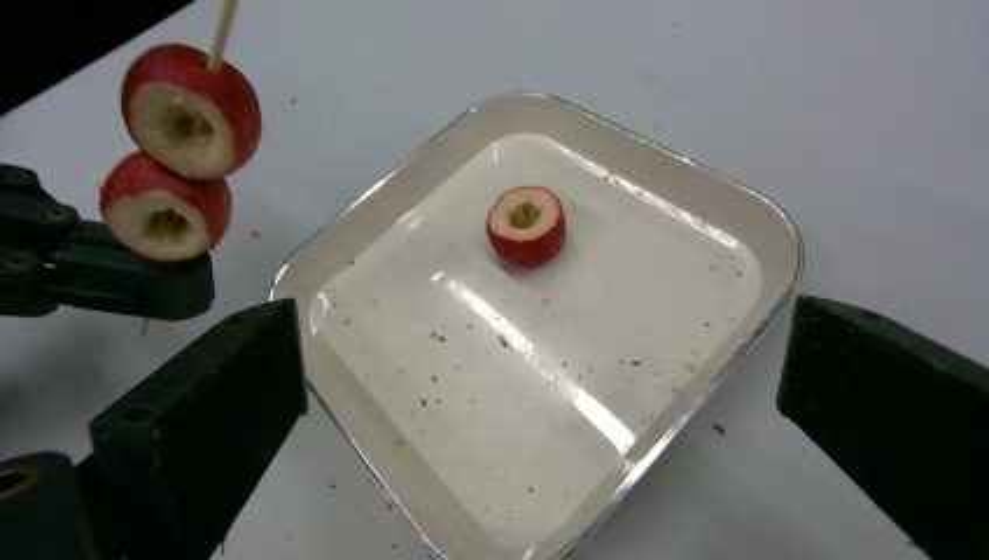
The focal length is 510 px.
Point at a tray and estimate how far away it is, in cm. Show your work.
Position in the image: (509, 381)
Endpoints: (370, 466), (678, 157)
Span in pixels = sqrt((678 - 370)**2 + (466 - 157)**2) = 436 px
Real span ~ 14.9 cm
Depth = focal length * real span / span in pixels = 510 * 14.9 / 436 = 17.4 cm
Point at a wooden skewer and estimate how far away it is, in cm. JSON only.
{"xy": [215, 64], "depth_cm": 12.3}
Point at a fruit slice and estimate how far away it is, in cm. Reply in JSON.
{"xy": [166, 211], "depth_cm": 14.0}
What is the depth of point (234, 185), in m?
0.272
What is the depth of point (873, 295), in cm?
16.0
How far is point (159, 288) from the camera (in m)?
0.152
